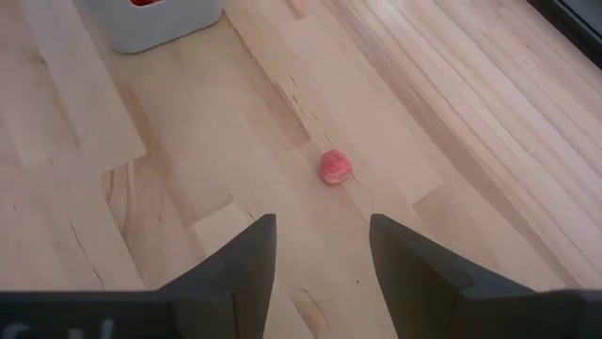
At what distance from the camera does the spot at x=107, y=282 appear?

Approximately 23 centimeters.

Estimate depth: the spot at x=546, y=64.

Approximately 38 centimeters.

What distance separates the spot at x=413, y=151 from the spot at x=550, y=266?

Approximately 16 centimeters.

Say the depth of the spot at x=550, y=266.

Approximately 28 centimeters.

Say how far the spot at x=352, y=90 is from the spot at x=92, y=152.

Approximately 26 centimeters.

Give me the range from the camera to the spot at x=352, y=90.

Approximately 33 centimeters.

